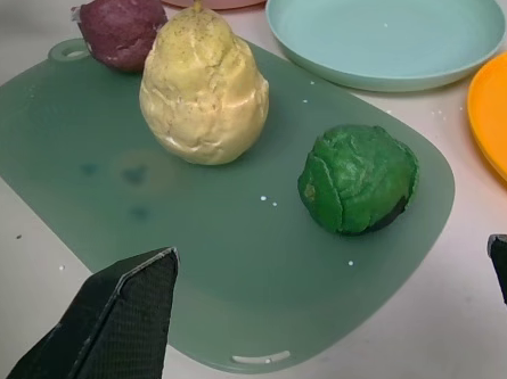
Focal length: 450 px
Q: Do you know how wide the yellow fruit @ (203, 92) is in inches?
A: 2.7 inches
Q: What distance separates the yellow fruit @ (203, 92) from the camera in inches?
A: 9.1 inches
